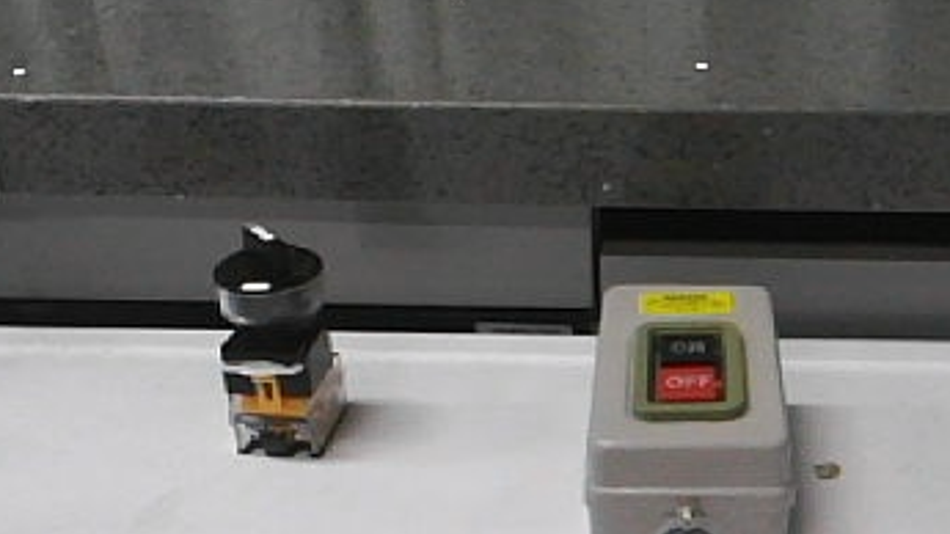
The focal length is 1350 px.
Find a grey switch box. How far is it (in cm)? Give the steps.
Location: (689, 422)
Edge pixels: (590, 433), (788, 433)
Size in the image = 788 - 590 = 198 px
Real size: about 5.5 cm
Depth = focal length * real size / size in the image = 1350 * 5.5 / 198 = 37.5 cm
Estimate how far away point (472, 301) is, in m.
0.536
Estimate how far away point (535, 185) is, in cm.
49.5
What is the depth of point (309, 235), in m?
0.523
